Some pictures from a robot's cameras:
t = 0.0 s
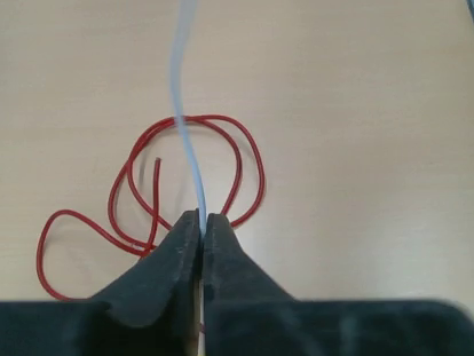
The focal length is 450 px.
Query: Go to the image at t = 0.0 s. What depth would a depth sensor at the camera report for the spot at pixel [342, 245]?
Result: 26.5 cm
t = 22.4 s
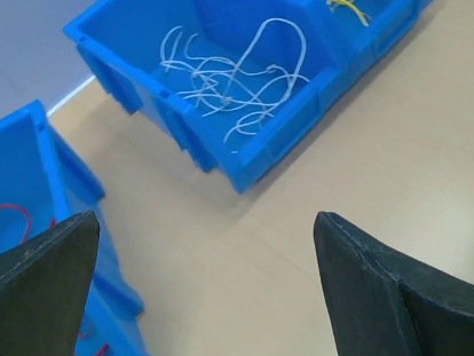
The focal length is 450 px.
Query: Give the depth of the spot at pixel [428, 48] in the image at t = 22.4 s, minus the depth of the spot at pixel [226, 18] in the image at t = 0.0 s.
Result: 10.1 cm
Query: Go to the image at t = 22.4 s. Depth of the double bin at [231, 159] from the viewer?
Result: 36.4 cm
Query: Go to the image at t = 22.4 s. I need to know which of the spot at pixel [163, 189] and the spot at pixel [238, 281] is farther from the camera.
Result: The spot at pixel [163, 189]
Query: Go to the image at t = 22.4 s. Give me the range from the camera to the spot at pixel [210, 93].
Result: 49.4 cm
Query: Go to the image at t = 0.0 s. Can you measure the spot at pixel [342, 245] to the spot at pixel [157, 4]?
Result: 25.4 cm
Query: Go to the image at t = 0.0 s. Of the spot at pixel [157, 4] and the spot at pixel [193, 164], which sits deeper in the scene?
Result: The spot at pixel [157, 4]
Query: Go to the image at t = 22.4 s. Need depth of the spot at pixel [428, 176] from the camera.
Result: 38.7 cm
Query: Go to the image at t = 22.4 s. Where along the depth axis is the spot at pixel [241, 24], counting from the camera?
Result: 46.8 cm
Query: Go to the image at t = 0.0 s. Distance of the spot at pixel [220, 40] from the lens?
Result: 35.0 cm
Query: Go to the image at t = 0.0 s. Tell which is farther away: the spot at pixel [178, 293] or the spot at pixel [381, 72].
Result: The spot at pixel [381, 72]
